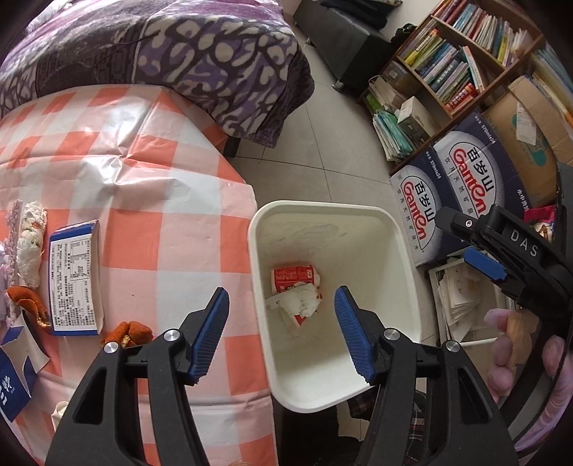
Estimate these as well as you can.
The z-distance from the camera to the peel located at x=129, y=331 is 0.129 m.
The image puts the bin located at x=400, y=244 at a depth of 0.290 m.
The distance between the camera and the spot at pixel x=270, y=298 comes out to 0.416 m.
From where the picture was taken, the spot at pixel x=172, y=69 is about 0.250 m away.
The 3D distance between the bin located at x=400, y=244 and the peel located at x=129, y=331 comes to 0.339 m.
